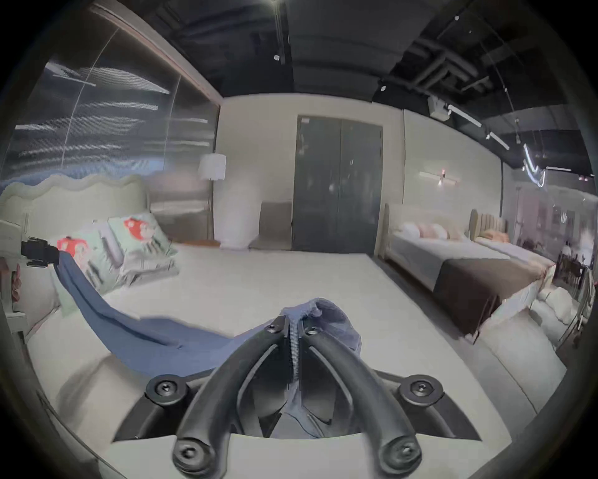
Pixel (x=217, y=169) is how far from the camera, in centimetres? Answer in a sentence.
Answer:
The estimated depth of pixel (x=217, y=169) from the camera is 195 cm.
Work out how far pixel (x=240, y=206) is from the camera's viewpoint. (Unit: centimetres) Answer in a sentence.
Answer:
From where the picture was taken, pixel (x=240, y=206) is about 273 cm away.
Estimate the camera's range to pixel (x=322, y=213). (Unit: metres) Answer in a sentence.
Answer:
The distance between the lens and pixel (x=322, y=213) is 2.78 m.
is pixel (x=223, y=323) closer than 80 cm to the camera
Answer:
yes
